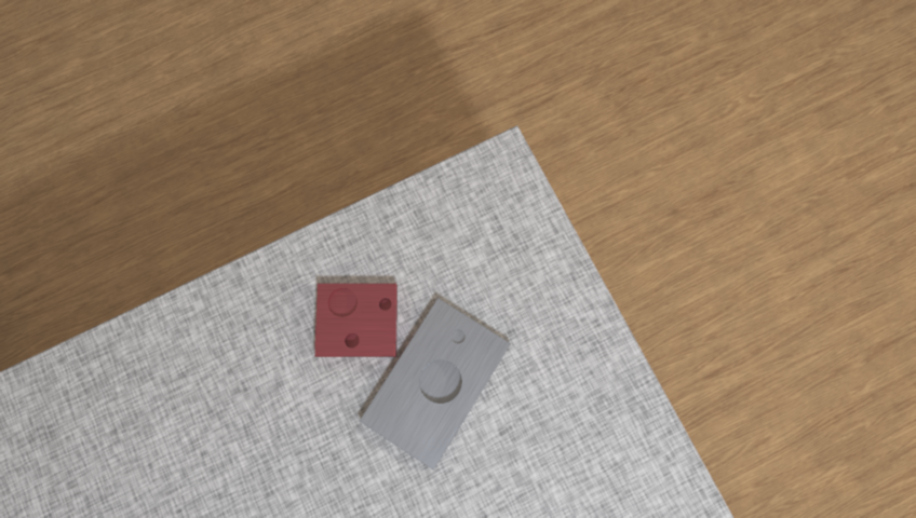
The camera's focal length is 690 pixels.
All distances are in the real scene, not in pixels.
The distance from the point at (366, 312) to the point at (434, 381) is 110 millimeters.
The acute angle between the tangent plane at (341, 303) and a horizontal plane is 0 deg.
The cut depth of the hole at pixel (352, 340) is 15 millimeters.
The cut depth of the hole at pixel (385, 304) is 16 millimeters.
